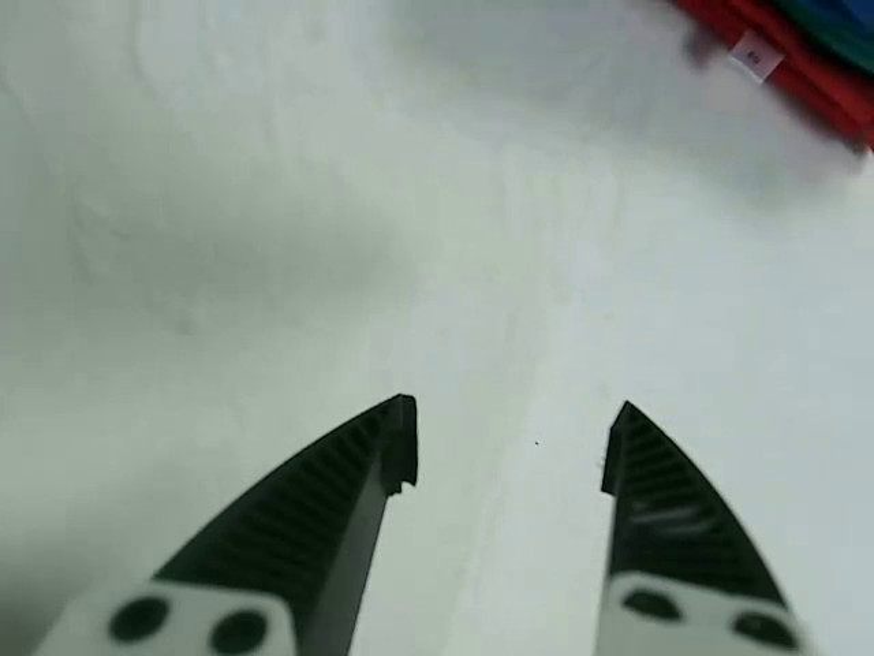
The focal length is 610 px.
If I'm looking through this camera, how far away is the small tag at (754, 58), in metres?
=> Approximately 0.19 metres
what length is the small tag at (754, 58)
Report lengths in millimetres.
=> Approximately 14 millimetres
